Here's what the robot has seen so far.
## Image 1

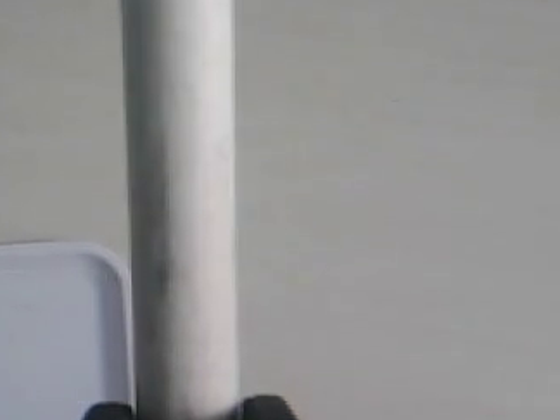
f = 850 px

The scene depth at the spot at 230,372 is 10.5 cm.
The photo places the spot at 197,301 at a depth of 10.2 cm.
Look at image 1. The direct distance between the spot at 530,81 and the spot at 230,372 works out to 51.8 cm.
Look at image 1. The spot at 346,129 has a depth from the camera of 54.4 cm.
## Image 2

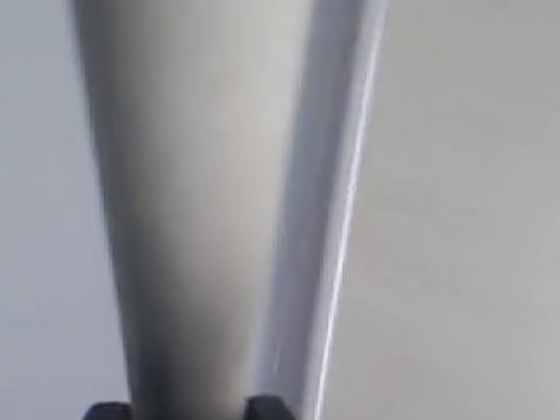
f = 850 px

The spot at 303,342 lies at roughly 28.1 cm from the camera.
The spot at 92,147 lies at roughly 24.9 cm from the camera.
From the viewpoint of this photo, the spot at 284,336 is 27.9 cm away.
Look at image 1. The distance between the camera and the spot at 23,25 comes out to 54.8 cm.
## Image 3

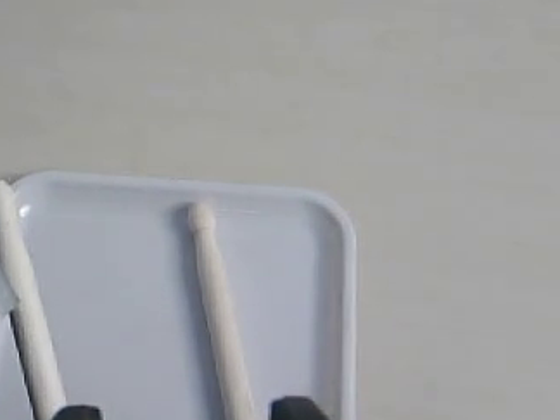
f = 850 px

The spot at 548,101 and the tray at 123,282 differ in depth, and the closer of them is the tray at 123,282.
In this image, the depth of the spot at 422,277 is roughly 46.5 cm.
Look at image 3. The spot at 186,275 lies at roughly 45.5 cm from the camera.
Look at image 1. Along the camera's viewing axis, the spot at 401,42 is 58.7 cm out.
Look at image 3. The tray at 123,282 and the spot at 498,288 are 19.7 cm apart.
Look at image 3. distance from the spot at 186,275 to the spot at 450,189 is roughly 15.6 cm
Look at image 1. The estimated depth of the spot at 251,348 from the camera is 45.9 cm.
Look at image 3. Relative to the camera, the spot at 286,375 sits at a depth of 43.4 cm.
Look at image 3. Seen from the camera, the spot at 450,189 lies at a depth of 49.1 cm.
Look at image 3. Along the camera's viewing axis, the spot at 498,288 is 46.5 cm out.
